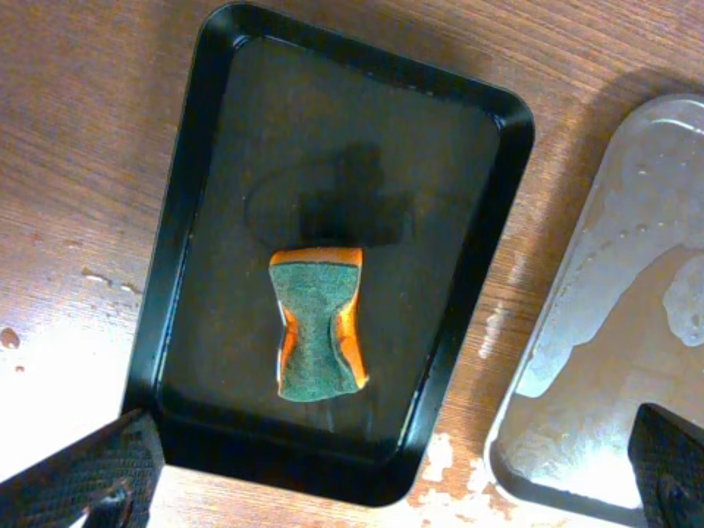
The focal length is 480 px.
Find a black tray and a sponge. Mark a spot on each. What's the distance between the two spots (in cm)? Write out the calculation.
Black tray: at (349, 147), depth ~ 29.9 cm
Sponge: at (314, 273), depth ~ 28.0 cm
Gap in the image plane ~ 8.1 cm
Depth gap = 29.9 - 28.0 = 1.9 cm
Distance = sqrt(gap in the image plane**2 + depth gap**2) = sqrt(8.1**2 + 1.9**2) = 8.3 cm
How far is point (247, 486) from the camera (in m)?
0.35
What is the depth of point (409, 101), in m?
0.29
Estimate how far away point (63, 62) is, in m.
0.28
